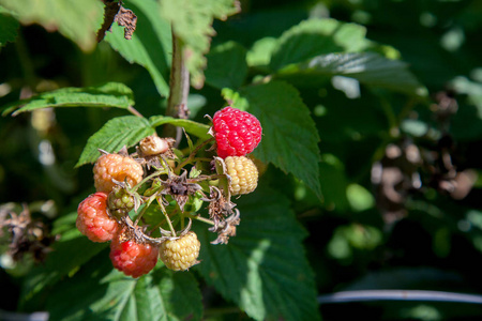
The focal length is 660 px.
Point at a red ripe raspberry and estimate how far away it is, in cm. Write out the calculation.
Position in the image: (236, 132)
Endpoints: (220, 110), (250, 152)
Apparent size = sqrt((250 - 220)**2 + (152 - 110)**2) = 52 px
True size ~ 1.9 cm
Depth = focal length * true size / apparent size = 660 * 1.9 / 52 = 24.1 cm
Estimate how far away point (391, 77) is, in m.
0.33
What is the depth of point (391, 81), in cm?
32.8
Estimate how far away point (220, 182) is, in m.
0.24
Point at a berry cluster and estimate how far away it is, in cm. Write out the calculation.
Position in the image: (170, 195)
Endpoints: (91, 240), (260, 137)
Apparent size = sqrt((260 - 91)**2 + (240 - 137)**2) = 198 px
True size ~ 7.2 cm
Depth = focal length * true size / apparent size = 660 * 7.2 / 198 = 24.0 cm
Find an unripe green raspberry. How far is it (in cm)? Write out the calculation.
Position in the image: (180, 251)
Endpoints: (163, 261), (199, 242)
Apparent size = sqrt((199 - 163)**2 + (261 - 242)**2) = 41 px
True size ~ 1.5 cm
Depth = focal length * true size / apparent size = 660 * 1.5 / 41 = 24.1 cm
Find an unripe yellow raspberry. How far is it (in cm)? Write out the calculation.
Position in the image: (116, 171)
Endpoints: (94, 174), (141, 168)
Apparent size = sqrt((141 - 94)**2 + (174 - 168)**2) = 47 px
True size ~ 1.7 cm
Depth = focal length * true size / apparent size = 660 * 1.7 / 47 = 23.9 cm
